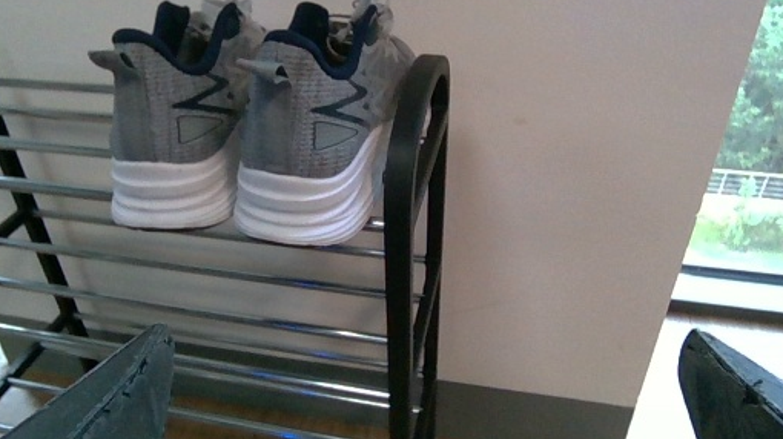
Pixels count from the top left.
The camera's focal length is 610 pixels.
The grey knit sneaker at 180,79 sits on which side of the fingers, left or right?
Left
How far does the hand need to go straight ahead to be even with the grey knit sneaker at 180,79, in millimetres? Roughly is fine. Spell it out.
Two hundred seventy-three millimetres
